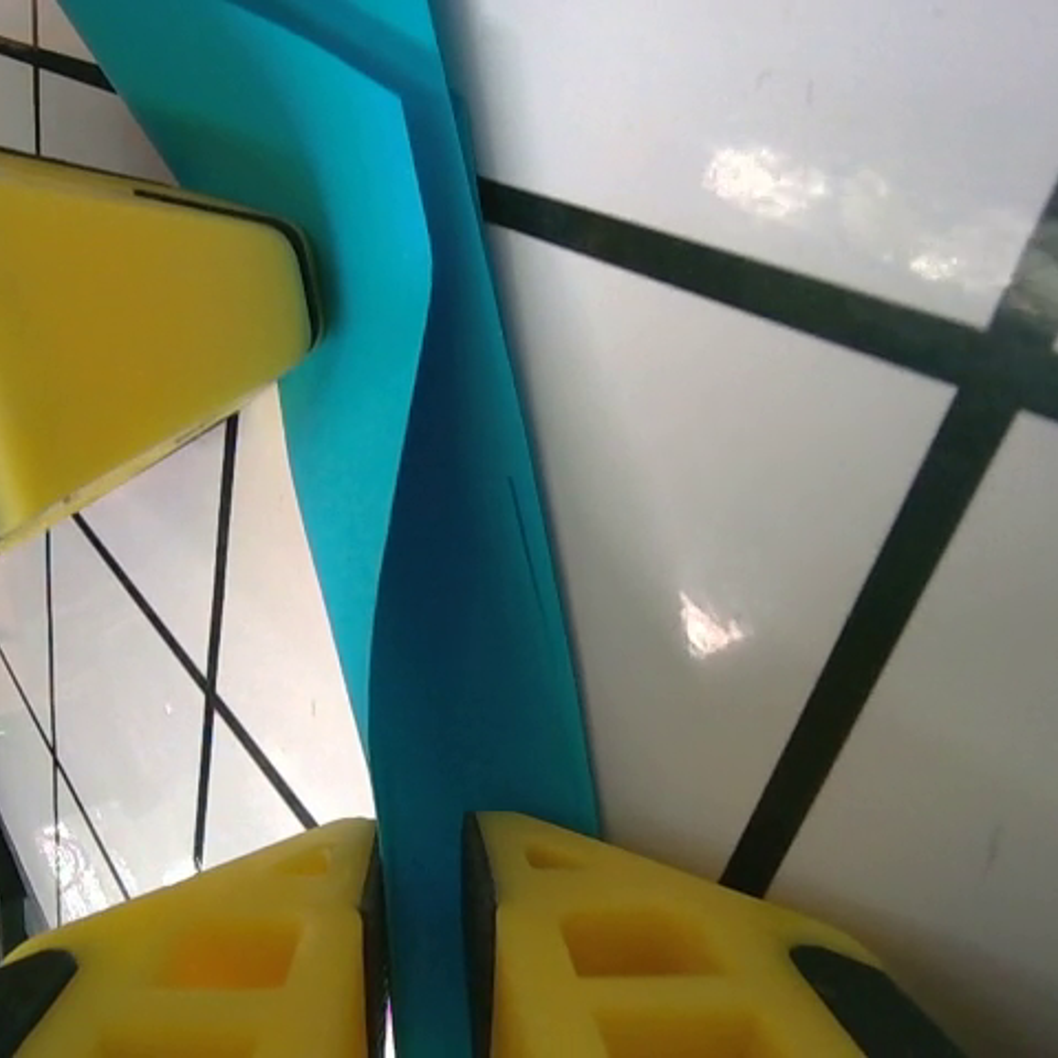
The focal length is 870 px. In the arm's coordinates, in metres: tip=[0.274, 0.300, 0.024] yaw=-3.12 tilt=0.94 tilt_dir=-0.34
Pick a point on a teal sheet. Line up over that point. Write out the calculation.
Teal sheet: pixel (305, 111)
Going straight down, the gripper lands at: (428, 859)
Gap right in the picture ≈ -0.020 m
Gap up in the picture ≈ 0.080 m
Picture right, in the arm's axes = (cos(yaw), sin(yaw)) = (cos(-3.12), sin(-3.12)) = (-1.000, -0.022)
Picture up, in the arm's axes = (-sin(yaw), cos(yaw)) = (0.022, -1.000)
Move = gap right × picture right + gap up × picture up = -0.020 × (-1.000, -0.022) + 0.080 × (0.022, -1.000) = (0.022, -0.080) m
Goal = tip + move = (0.274, 0.300) + (0.022, -0.080) = (0.296, 0.220) m
Distance to move = √(0.022² + (-0.080)²) = 0.083 m
Lined up already (within 0.02 m)? 0.083 ≥ 0.02, so no
